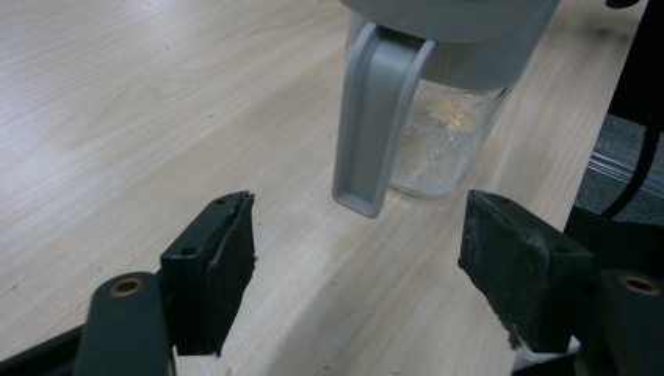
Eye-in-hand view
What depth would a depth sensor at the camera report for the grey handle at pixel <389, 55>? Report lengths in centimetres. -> 10.6 cm
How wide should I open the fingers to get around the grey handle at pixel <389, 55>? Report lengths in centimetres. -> 2.2 cm
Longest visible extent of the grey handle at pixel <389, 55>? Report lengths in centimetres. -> 6.9 cm
